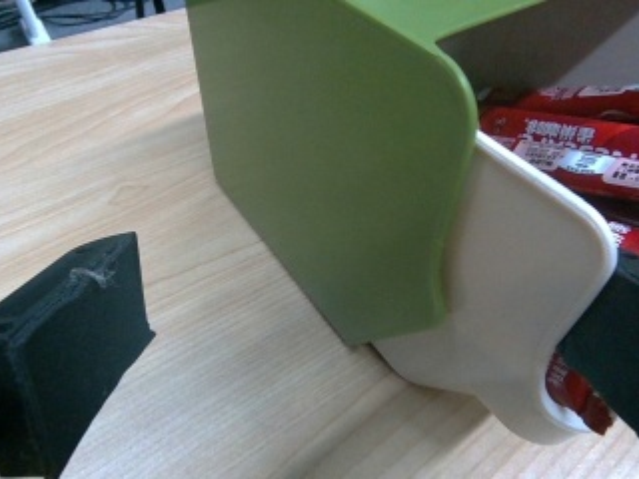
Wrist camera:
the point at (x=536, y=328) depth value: 87mm
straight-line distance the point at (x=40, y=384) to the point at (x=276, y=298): 137mm
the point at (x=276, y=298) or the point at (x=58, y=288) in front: The point at (x=58, y=288)
